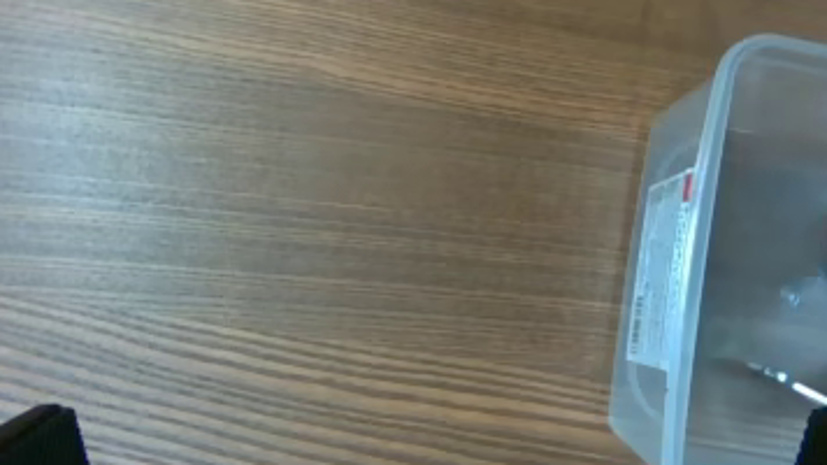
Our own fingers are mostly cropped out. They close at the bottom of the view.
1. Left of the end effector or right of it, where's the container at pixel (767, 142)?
right
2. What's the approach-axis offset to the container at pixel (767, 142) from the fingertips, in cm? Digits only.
28.3
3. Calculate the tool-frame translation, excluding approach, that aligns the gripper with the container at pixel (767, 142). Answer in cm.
16.4 to the right, then 8.2 down
